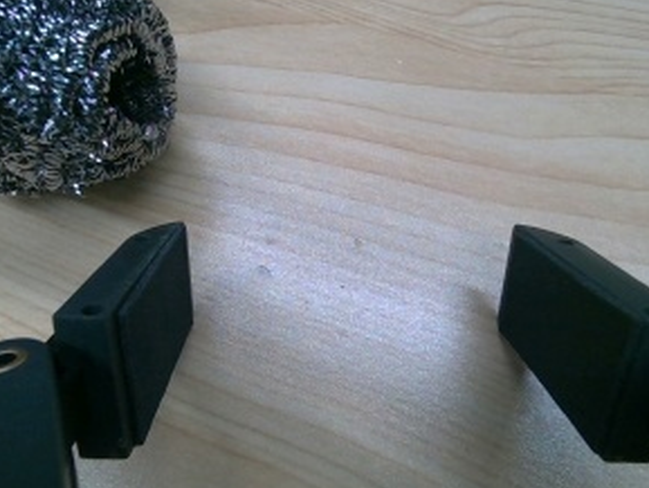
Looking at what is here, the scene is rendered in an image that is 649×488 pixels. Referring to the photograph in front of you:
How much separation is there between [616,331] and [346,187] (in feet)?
0.230

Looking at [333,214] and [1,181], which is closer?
[1,181]

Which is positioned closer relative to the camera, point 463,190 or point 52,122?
point 52,122

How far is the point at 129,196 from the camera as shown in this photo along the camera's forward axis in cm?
11.9

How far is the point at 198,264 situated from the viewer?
0.366ft

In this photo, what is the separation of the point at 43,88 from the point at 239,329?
5.8 centimetres

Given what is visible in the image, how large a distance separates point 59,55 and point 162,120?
0.028 m

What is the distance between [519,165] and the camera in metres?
0.128

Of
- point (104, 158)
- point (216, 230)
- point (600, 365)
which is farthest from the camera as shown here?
point (216, 230)

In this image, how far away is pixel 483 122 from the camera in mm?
134

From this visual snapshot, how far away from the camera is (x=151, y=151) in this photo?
0.341 feet

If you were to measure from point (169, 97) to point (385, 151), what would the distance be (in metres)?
0.055

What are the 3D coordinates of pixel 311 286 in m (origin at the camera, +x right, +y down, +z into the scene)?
(-0.003, 0.010, 0.110)

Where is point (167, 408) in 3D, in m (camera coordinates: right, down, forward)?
(-0.031, 0.033, 0.096)

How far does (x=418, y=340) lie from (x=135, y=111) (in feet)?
0.253

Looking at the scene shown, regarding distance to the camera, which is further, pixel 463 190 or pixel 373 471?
pixel 463 190

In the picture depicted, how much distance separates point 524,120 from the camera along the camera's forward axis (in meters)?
0.135

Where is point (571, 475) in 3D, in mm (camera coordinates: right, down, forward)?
(47, 44, 94)

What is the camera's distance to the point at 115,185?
0.120m

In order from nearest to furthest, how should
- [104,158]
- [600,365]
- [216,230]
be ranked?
[600,365]
[104,158]
[216,230]

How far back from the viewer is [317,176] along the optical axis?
124mm

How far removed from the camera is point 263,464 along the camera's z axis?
93mm

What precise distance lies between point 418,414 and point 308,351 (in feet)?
0.083
